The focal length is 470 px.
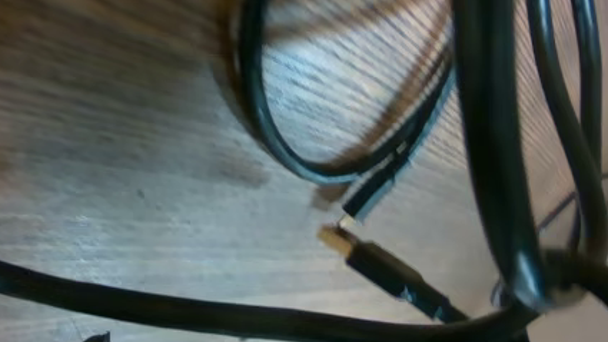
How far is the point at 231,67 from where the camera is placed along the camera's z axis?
0.370 feet

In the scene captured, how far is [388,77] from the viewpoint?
0.159 m

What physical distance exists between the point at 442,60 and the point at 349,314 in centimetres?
15.6

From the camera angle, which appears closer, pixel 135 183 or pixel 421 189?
pixel 135 183

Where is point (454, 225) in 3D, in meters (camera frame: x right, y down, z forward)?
(0.093, 0.034, 0.298)

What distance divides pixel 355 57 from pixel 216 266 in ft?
0.264

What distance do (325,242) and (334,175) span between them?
3.9cm

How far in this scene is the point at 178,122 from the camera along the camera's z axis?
0.364ft

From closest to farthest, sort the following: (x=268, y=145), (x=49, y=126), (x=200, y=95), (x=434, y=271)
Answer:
(x=49, y=126)
(x=200, y=95)
(x=268, y=145)
(x=434, y=271)

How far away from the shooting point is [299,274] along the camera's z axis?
0.650ft

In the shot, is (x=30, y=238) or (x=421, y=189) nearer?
(x=30, y=238)

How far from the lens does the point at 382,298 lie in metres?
0.291

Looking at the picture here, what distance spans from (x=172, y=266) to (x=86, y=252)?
1.22 inches

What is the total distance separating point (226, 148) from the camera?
12.7 cm

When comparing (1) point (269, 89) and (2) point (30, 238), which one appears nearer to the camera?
(2) point (30, 238)

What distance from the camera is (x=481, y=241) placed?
368mm

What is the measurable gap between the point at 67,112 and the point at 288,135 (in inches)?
2.60

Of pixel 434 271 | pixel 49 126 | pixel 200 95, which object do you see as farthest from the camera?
pixel 434 271

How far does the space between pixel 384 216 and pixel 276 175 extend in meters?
0.088

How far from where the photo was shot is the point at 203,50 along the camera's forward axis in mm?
105

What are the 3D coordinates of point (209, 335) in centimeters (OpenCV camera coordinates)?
(-3.8, 6.5, 17.8)

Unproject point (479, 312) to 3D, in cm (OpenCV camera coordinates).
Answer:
(20.6, 16.8, 55.8)

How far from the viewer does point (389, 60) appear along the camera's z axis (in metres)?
0.155
